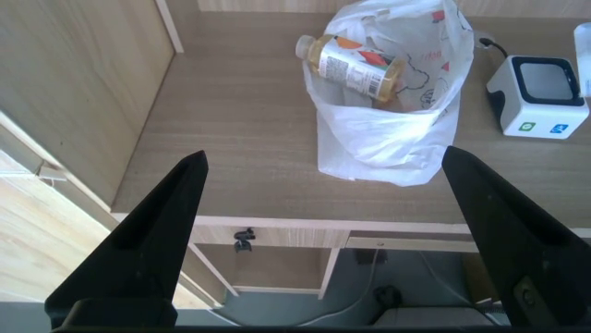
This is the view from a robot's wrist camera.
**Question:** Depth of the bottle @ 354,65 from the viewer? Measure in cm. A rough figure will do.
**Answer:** About 45 cm.

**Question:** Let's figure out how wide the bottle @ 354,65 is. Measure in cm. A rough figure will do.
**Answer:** About 7 cm.

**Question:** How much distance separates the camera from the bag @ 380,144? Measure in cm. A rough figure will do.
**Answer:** About 33 cm.

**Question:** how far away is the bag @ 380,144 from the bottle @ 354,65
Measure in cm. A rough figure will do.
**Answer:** About 18 cm.

